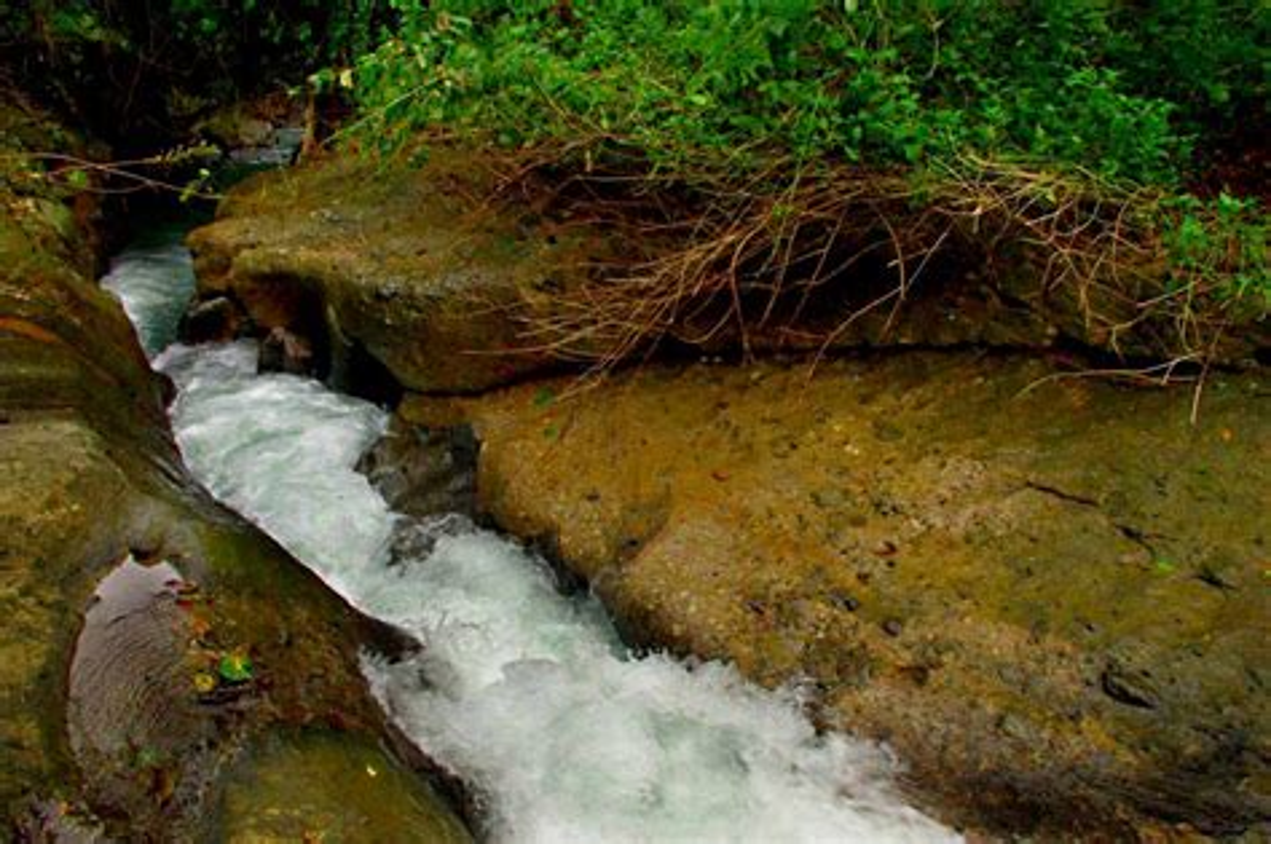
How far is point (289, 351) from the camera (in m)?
6.305
